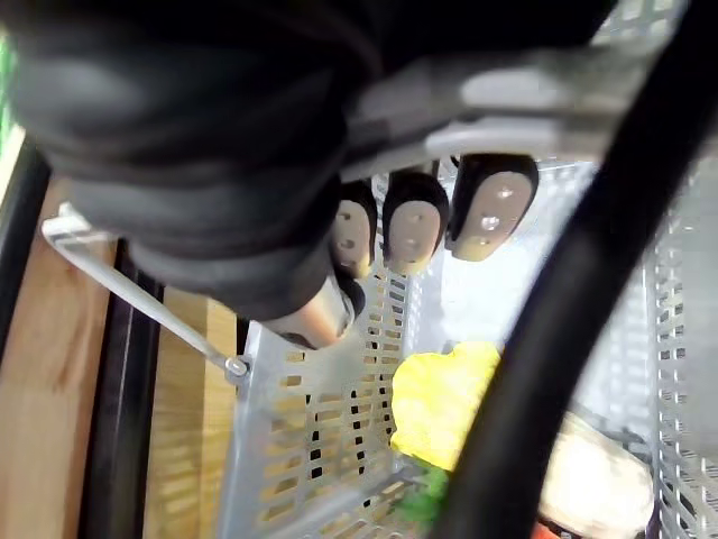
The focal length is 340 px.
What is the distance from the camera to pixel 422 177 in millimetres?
88

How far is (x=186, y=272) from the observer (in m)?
0.07

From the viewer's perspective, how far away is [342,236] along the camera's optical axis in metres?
0.10

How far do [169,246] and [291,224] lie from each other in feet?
0.07

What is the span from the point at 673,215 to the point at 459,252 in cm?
25.1

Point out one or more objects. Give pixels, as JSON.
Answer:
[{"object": "yellow vegetable", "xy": [443, 400]}]

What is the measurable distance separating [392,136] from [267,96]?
2.8cm

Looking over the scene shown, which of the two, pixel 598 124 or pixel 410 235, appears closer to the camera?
pixel 598 124

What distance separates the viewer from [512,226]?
0.300 feet

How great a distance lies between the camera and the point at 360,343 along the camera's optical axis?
0.32m

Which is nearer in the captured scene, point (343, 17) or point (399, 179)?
point (343, 17)

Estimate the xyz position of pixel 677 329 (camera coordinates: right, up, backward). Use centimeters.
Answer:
(23.8, -3.4, -24.4)

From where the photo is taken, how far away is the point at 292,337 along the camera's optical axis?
98mm

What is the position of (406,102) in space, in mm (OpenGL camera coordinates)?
(11, 34, -64)

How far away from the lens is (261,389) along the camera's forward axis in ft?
0.73

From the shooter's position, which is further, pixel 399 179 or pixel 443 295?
pixel 443 295

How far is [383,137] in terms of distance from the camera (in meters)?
0.07
